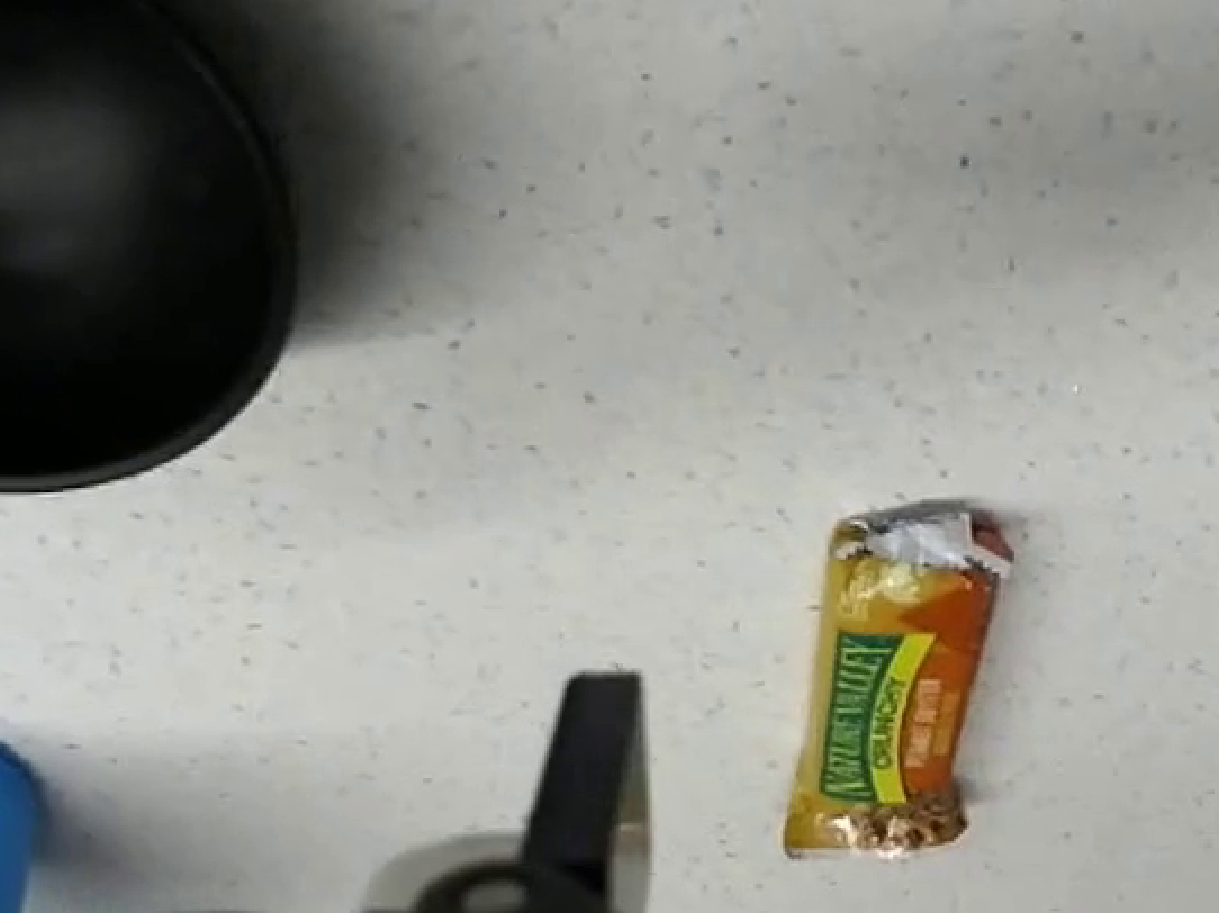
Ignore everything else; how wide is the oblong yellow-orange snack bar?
Around 4.0 cm.
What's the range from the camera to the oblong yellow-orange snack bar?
Around 40.0 cm.
